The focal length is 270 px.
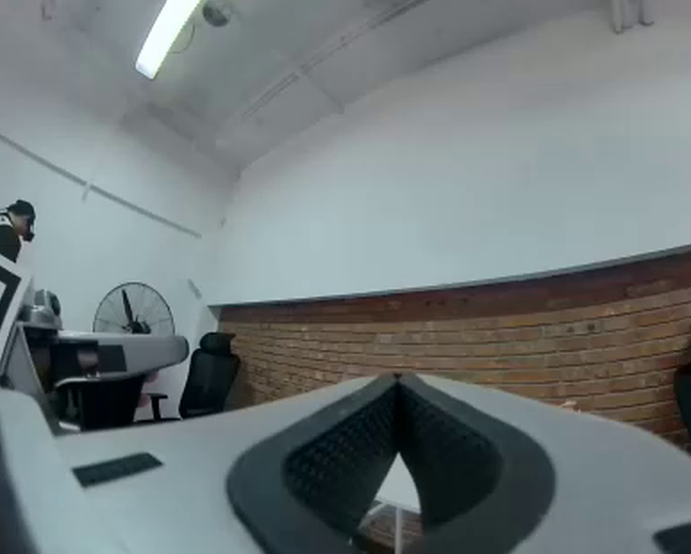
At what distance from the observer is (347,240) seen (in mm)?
1572

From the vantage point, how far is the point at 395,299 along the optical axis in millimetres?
1411

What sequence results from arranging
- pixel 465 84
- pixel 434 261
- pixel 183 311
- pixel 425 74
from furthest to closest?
pixel 183 311 > pixel 425 74 > pixel 465 84 > pixel 434 261

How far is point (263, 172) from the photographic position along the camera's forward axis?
2693 mm

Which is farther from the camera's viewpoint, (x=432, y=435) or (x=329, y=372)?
(x=329, y=372)

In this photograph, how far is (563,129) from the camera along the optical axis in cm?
84.0

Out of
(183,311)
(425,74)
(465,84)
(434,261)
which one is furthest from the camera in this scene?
(183,311)

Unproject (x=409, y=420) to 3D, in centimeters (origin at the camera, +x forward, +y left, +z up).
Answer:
(10.2, -2.4, -5.9)

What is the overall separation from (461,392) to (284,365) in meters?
1.92

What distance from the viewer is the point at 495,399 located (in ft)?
0.28

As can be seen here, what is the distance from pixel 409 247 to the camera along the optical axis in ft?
4.16

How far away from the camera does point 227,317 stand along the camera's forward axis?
2.62 meters

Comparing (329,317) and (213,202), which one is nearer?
(329,317)

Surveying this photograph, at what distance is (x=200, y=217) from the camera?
9.243 feet

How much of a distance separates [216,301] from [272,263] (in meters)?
0.89

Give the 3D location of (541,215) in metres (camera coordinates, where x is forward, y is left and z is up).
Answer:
(0.867, -0.772, 0.232)

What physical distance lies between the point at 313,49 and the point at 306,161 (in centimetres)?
89.3

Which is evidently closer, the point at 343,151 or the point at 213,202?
the point at 343,151

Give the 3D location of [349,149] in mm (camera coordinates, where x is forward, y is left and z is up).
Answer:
(1817, -4, 917)

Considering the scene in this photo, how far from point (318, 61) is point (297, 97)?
1.371 ft

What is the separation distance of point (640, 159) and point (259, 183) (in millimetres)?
2944

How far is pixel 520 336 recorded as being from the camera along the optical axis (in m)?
0.95

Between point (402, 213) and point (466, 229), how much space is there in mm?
375
